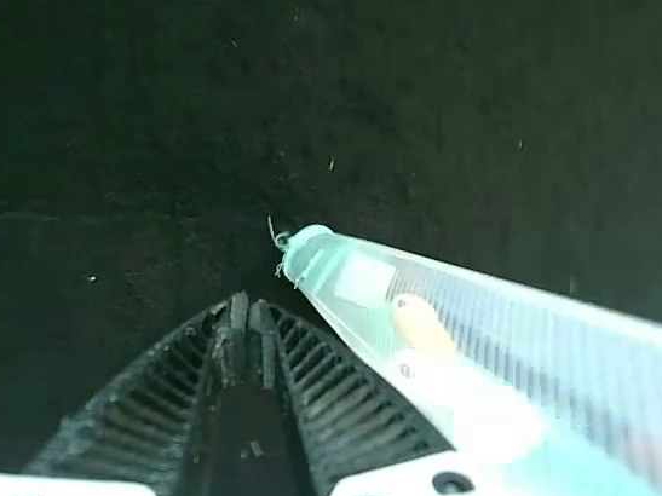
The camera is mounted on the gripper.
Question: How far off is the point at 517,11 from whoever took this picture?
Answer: 24.1 cm

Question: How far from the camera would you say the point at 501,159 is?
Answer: 23.4 cm

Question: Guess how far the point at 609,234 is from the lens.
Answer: 23.5 cm

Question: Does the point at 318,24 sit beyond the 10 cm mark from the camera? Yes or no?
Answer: Yes

